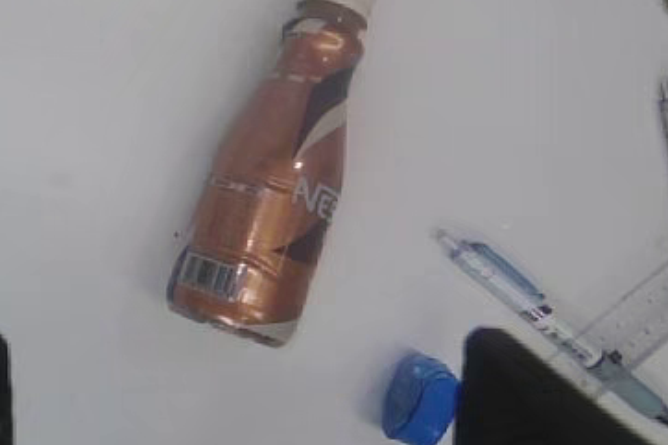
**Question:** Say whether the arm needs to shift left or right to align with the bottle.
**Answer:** right

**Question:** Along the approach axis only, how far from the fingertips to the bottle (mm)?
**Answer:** 235 millimeters

